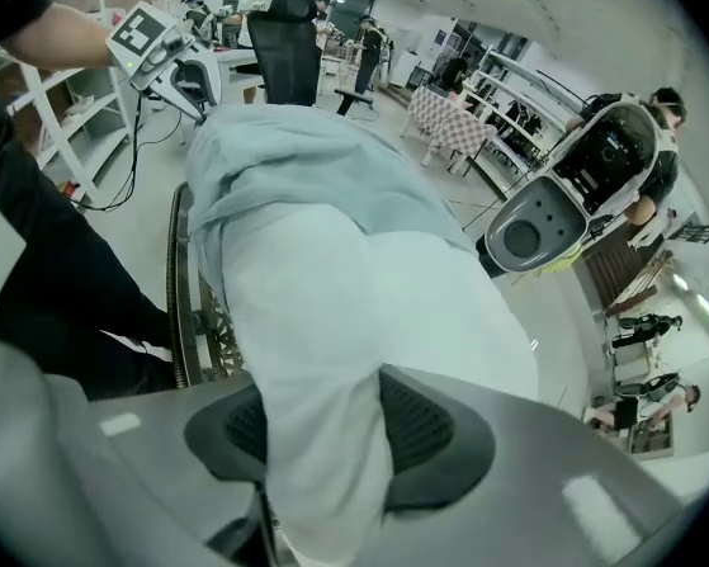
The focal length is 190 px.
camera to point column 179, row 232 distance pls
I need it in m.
about 0.255m
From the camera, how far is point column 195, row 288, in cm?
about 24.6cm
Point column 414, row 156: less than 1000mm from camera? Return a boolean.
false
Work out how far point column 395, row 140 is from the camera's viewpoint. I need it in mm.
about 2147mm
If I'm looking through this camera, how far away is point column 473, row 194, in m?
about 2.133m
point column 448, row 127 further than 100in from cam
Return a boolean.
false
